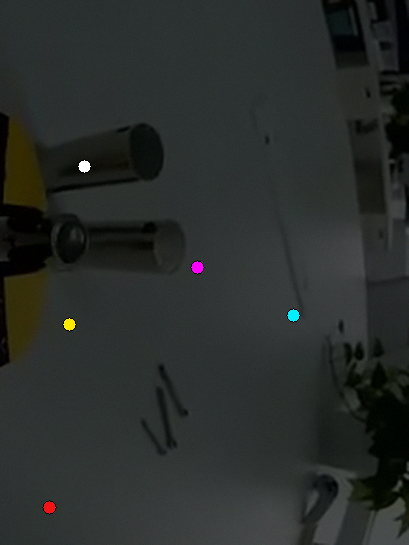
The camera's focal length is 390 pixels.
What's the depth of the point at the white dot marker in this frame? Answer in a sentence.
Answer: Along the camera's viewing axis, the point at the white dot marker is 127 mm out.
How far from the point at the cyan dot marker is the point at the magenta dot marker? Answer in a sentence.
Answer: The distance from the point at the magenta dot marker to the point at the cyan dot marker is 257 mm.
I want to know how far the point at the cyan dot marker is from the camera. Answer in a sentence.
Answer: The distance between the camera and the point at the cyan dot marker comes out to 496 mm.
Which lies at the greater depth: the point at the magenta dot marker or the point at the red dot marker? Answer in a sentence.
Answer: As for the point at the magenta dot marker and the point at the red dot marker, the farther away is the point at the magenta dot marker.
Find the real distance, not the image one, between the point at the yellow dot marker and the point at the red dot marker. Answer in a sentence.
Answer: The estimated distance from the point at the red dot marker to the point at the yellow dot marker is 100 mm.
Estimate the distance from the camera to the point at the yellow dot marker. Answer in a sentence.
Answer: Seen from the camera, the point at the yellow dot marker lies at a depth of 178 mm.
